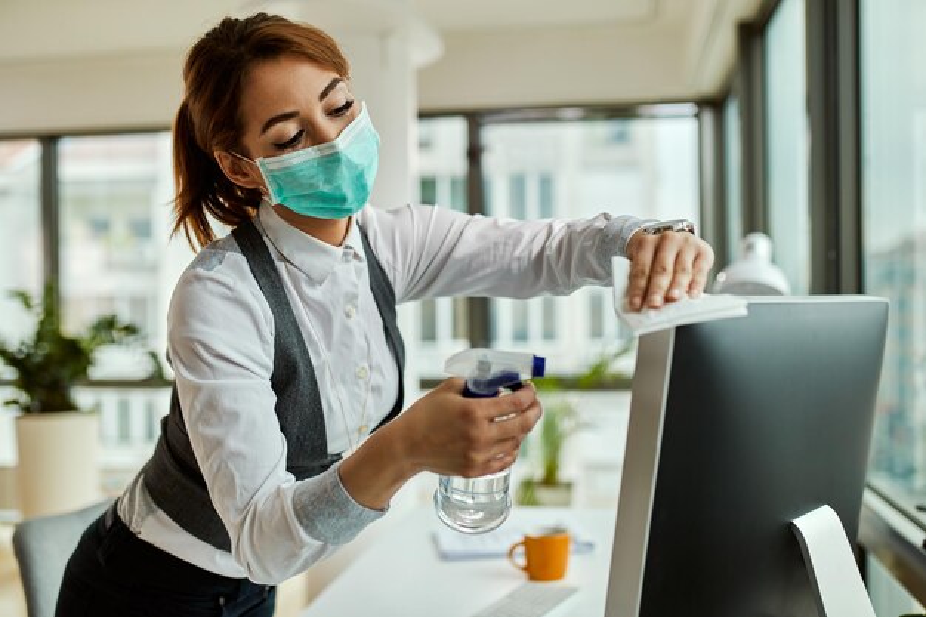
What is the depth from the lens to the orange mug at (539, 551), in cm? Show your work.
Edge pixels: (506, 554), (570, 554)
Actual span parallel to the image plane ≈ 10.8 cm
Span in pixels = 570 - 506 = 64 px
Focal length ≈ 930 px
Distance from the camera = focal length · actual span / span in pixels = 930 · 10.8 / 64 = 156.9 cm
